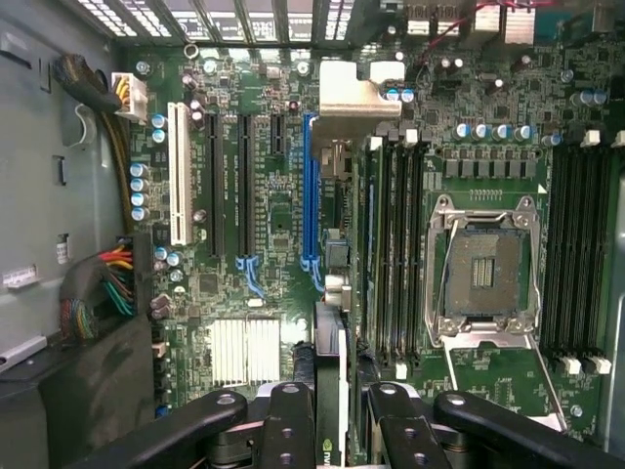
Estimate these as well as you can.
Question: Working up from the photo's lower edge, would the gpu be met sooner than the CPU socket?
(A) yes (B) no
Answer: A

Question: If the camera faces along -z, as in OpenGL, which would have the larger z coordinate, the gpu or the CPU socket?
(A) the CPU socket (B) the gpu
Answer: B

Question: If we keep only the pixel columns to the left of the CPU socket's center, is the gpu's center kept?
(A) no (B) yes
Answer: B

Question: If the photo were flipped upside down, which of the CPU socket or the gpu would end up nearer the top edge?
(A) the gpu (B) the CPU socket
Answer: A

Question: Is it untrue that the gpu is not right of the CPU socket?
(A) no (B) yes
Answer: A

